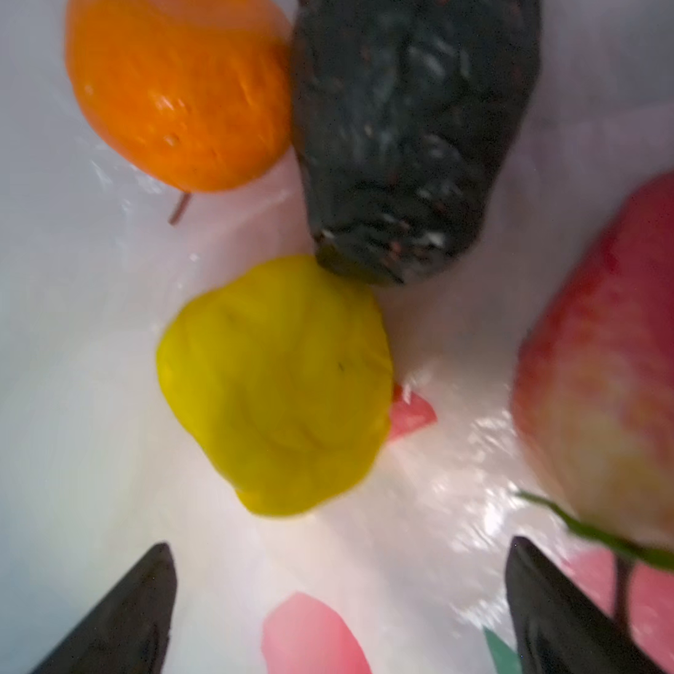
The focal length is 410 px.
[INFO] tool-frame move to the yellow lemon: left 0.014 m, up 0.034 m, forward 0.026 m
